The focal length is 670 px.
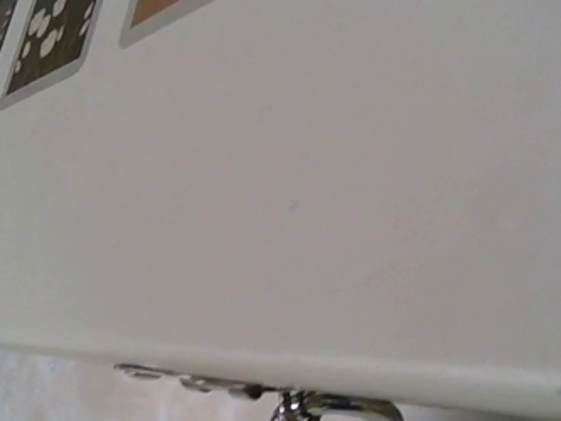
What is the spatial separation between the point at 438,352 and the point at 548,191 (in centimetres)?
1.4

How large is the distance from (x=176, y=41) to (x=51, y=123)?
0.117 feet

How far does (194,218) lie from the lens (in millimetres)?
77

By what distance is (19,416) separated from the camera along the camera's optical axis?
283 mm

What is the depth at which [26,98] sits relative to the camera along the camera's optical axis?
0.13 m

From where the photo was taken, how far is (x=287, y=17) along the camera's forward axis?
2.98 inches

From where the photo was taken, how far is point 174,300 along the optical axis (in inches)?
2.93

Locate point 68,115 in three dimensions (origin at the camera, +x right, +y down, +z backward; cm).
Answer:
(-3.5, -1.6, -11.4)

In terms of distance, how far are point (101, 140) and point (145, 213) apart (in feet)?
0.07

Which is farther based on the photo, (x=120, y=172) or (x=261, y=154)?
(x=120, y=172)

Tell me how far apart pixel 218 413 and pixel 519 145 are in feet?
0.53

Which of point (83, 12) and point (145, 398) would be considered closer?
point (83, 12)

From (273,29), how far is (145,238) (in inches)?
1.16

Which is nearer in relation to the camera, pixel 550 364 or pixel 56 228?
pixel 550 364

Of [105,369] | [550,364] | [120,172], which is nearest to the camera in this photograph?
[550,364]

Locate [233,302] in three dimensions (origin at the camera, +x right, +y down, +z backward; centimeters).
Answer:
(-0.5, 0.9, -6.7)

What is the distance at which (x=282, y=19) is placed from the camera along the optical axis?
76mm

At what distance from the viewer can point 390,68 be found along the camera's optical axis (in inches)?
2.42

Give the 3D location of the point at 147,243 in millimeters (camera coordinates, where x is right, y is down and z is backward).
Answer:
(-16, 4, -82)

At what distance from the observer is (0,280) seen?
0.11 m

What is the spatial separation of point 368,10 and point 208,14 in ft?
0.10

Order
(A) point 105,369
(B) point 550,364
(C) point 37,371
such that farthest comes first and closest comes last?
(C) point 37,371 > (A) point 105,369 > (B) point 550,364

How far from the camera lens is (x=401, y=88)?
5.9 centimetres
